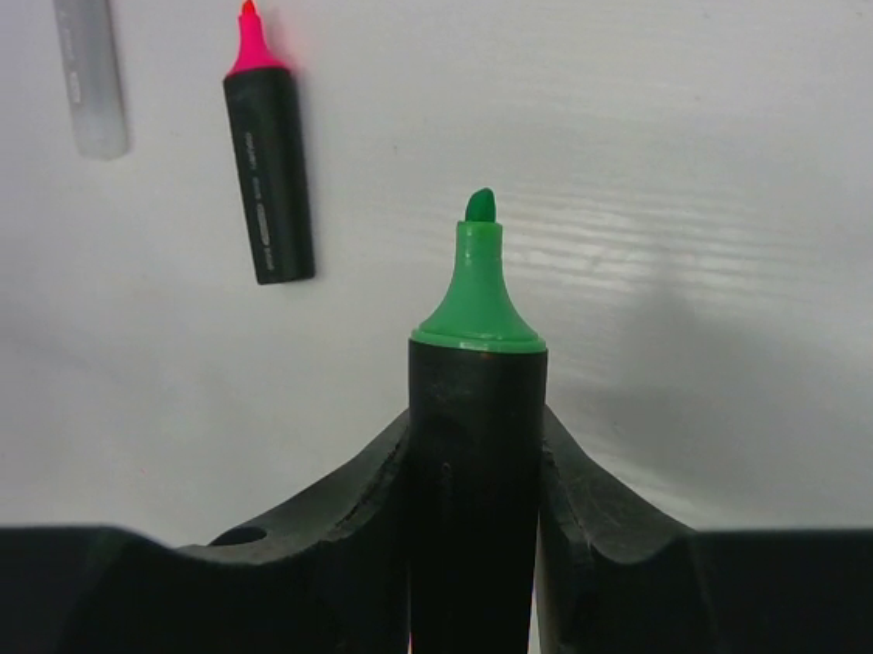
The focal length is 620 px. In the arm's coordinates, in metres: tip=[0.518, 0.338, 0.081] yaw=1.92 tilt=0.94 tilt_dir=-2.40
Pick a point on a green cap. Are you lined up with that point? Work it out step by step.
Green cap: pixel (476, 318)
Spot straight below the gripper: (547, 397)
Gap right in the picture ≈ 0.019 m (measured in the arm's xy plane; from this camera angle, the point appears left of the landing spot)
Gap up in the picture ≈ 0.024 m
Picture right, in the arm's axes = (cos(yaw), sin(yaw)) = (cos(1.92), sin(1.92)) = (-0.342, 0.940)
Picture up, in the arm's axes = (-sin(yaw), cos(yaw)) = (-0.940, -0.342)
Move = gap right * picture right + gap up * picture up = 0.019 * (-0.342, 0.940) + 0.024 * (-0.940, -0.342) = (-0.029, 0.010) m
New position = tip + move = (0.518, 0.338) + (-0.029, 0.010) = (0.489, 0.348) m
Length of the move = sqrt((-0.029)^2 + 0.010^2) = 0.031 m
Lined up (within 0.02 m)? 0.031 >= 0.02, so no
